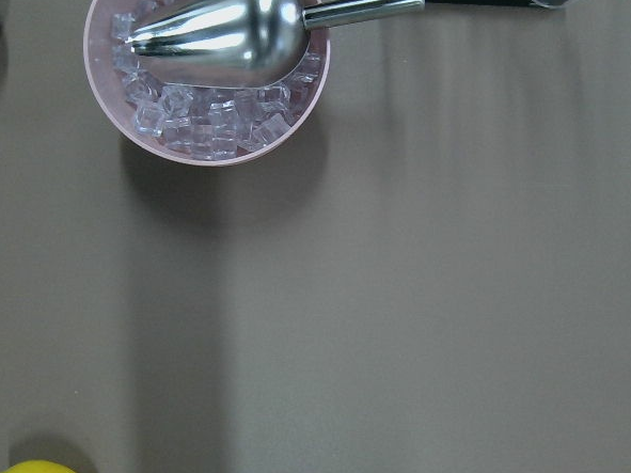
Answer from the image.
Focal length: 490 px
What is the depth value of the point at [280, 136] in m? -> 0.425 m
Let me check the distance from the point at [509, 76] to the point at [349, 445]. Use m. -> 0.404 m
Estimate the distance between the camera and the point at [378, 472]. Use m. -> 0.474 m
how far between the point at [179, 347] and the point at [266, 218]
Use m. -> 0.150 m
